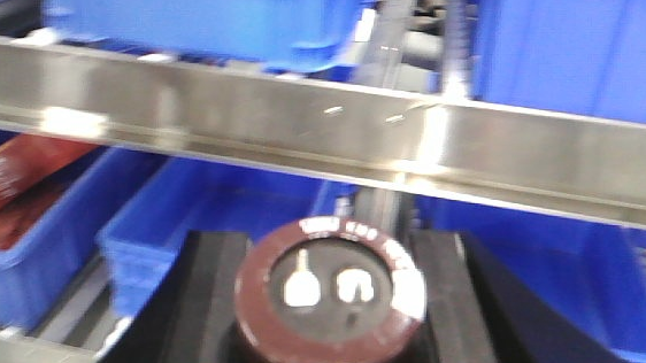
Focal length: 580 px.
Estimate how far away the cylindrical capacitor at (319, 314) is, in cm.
9.0
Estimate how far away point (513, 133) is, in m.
0.507
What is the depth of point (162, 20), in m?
0.586
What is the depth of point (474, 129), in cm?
51.0
